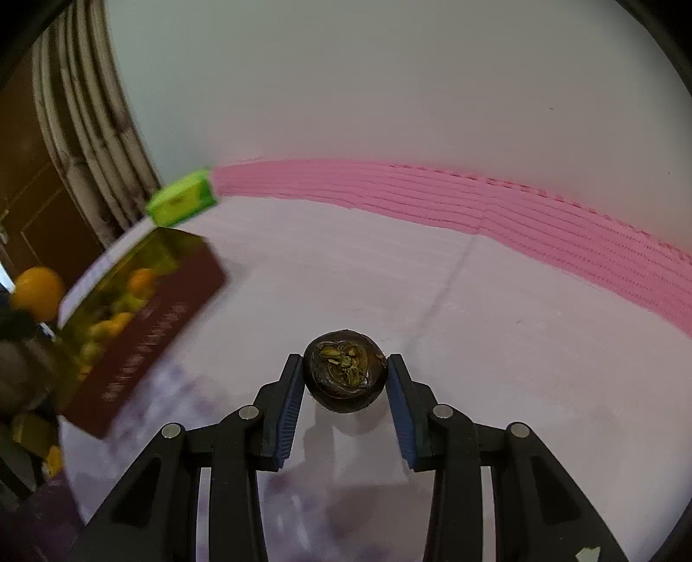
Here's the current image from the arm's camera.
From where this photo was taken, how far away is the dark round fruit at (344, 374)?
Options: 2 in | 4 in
4 in
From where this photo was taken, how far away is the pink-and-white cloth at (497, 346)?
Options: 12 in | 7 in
7 in
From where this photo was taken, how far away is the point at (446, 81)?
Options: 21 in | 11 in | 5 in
11 in
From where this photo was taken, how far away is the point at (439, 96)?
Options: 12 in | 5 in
12 in
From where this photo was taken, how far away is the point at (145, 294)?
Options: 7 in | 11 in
11 in
